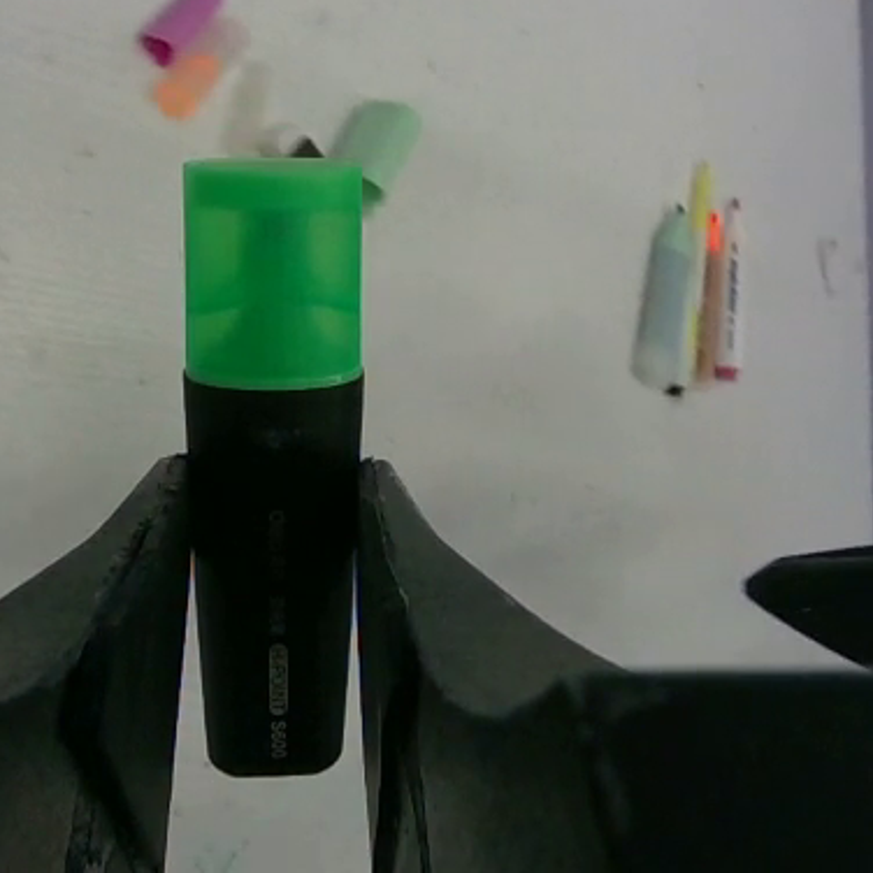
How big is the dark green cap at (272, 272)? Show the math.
Actual span ~ 3.3 cm
Edge pixels: (272, 161), (272, 388)
Span in pixels = 388 - 161 = 227 px
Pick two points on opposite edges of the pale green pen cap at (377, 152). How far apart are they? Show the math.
Actual span ~ 2.5 cm
Edge pixels: (343, 134), (404, 166)
Span in pixels = sqrt((404 - 343)**2 + (166 - 134)**2) = 69 px
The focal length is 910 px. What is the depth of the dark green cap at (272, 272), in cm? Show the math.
Distance = focal length * actual span / span in pixels = 910 * 3.3 / 227 = 13.2 cm
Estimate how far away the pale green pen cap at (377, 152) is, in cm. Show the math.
Distance = focal length * actual span / span in pixels = 910 * 2.5 / 69 = 33.0 cm
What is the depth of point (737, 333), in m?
0.530
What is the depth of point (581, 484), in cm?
42.7
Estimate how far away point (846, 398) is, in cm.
67.2
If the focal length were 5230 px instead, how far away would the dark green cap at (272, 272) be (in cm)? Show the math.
Distance = focal length * actual span / span in pixels = 5230 * 3.3 / 227 = 76.0 cm
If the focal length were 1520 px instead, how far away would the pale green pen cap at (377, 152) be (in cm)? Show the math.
Distance = focal length * actual span / span in pixels = 1520 * 2.5 / 69 = 55.1 cm
